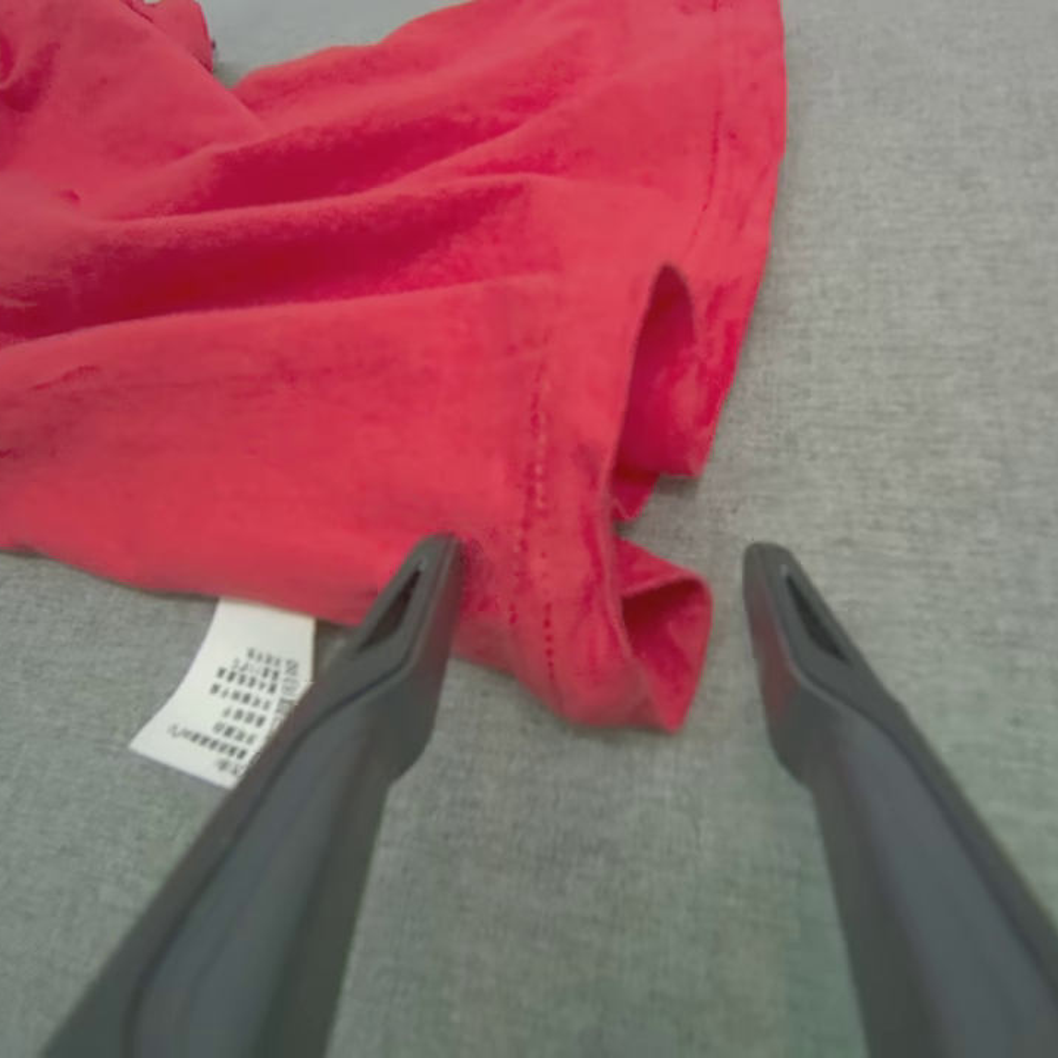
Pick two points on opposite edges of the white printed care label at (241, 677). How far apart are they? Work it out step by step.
Actual size ≈ 3.0 cm
Edge pixels: (182, 772), (283, 612)
Size in pixels = √((283 − 182)² + (772 − 612)²) = 189 px
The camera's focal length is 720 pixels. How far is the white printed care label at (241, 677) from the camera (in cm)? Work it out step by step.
Depth = focal length × actual size / size in pixels = 720 × 3.0 / 189 = 11.4 cm
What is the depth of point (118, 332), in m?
0.14
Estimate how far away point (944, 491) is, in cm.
11.2
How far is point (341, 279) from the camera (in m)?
0.15
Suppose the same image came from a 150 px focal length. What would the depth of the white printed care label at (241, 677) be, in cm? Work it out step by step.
Depth = focal length × actual size / size in pixels = 150 × 3.0 / 189 = 2.4 cm
